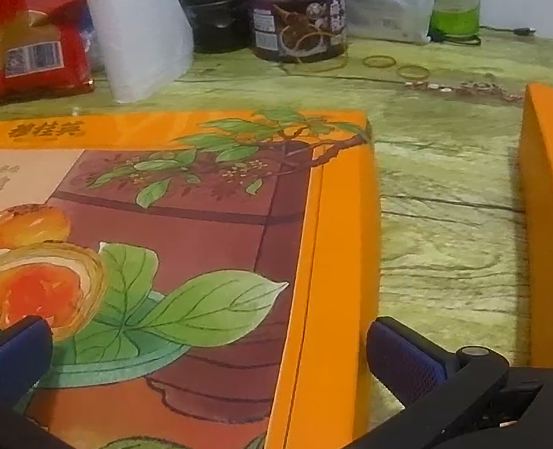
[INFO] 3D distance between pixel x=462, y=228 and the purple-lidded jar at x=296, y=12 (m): 0.254
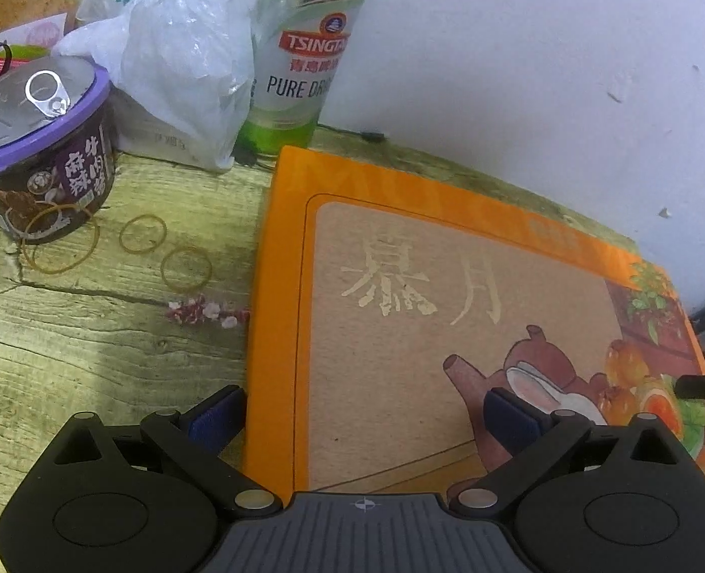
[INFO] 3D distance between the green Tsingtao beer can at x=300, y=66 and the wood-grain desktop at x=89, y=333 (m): 0.190
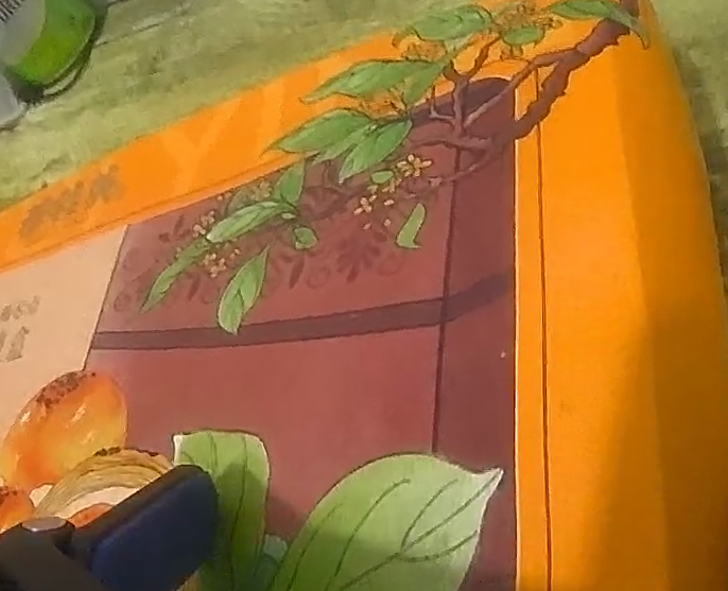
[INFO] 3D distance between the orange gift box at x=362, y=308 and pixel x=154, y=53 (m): 0.326
